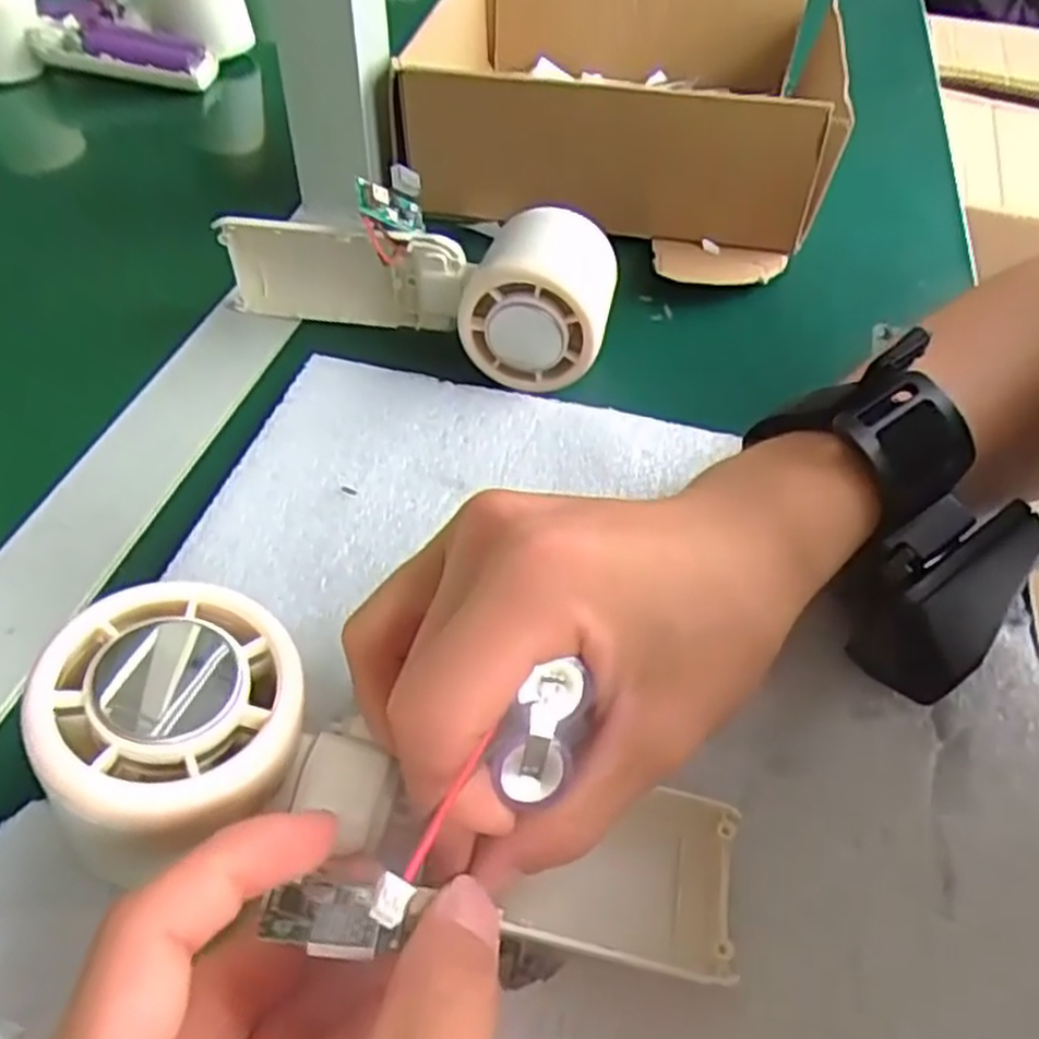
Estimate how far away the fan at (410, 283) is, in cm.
34.8
